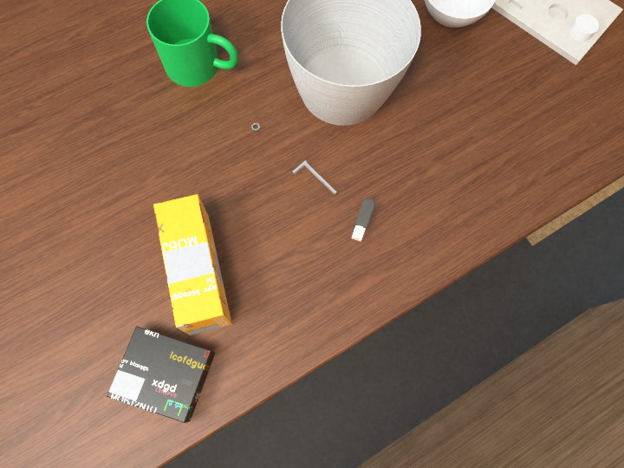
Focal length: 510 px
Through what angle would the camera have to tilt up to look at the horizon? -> 72°.
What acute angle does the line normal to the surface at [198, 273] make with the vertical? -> 0°.
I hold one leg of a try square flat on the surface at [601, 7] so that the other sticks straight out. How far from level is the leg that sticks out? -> 90°.
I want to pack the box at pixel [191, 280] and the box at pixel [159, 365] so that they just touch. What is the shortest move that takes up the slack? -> 1 cm.
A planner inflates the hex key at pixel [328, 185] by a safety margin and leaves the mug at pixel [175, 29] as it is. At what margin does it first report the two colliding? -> 14 cm.
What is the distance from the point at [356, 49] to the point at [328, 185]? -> 19 cm.
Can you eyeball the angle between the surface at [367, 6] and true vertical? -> 9°.
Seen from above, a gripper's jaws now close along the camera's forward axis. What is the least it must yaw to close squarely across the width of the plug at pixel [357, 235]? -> 70°.
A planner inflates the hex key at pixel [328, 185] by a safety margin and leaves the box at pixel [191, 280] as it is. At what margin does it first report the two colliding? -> 11 cm.
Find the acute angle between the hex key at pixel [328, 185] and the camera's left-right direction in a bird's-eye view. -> 46°.
